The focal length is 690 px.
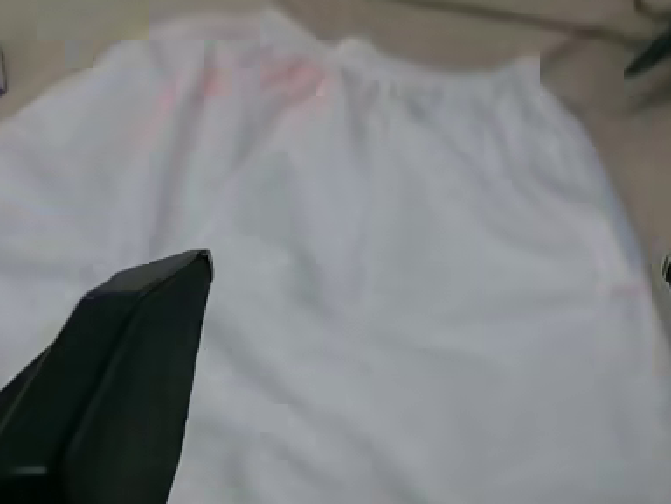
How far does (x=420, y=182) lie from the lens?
35.1 cm

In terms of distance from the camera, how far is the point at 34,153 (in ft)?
1.54

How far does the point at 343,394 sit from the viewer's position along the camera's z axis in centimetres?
27.3

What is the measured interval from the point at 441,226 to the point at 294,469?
134 millimetres

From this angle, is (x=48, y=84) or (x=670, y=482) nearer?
(x=670, y=482)

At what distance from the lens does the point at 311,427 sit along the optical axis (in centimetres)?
26.5

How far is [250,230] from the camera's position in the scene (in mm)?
361

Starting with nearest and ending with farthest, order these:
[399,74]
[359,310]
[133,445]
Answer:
[133,445] → [359,310] → [399,74]

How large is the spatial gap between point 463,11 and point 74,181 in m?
0.30

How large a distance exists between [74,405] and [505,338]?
0.23 meters

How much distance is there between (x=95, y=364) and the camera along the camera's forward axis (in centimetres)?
7.1

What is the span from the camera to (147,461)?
0.08m

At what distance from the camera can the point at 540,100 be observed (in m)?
0.38

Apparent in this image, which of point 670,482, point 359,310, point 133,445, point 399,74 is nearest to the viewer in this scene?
point 133,445

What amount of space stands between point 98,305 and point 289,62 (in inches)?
16.53

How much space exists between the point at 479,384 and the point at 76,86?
0.39m

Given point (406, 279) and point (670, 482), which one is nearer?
point (670, 482)

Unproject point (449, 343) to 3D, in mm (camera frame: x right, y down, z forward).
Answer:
(47, 37, 279)

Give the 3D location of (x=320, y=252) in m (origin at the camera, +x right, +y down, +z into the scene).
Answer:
(-0.007, 0.000, 0.335)

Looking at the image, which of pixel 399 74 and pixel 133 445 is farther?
pixel 399 74

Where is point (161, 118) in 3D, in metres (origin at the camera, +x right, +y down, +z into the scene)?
(-0.116, -0.090, 0.466)

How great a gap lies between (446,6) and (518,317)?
1.065 feet

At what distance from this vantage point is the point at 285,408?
274 mm
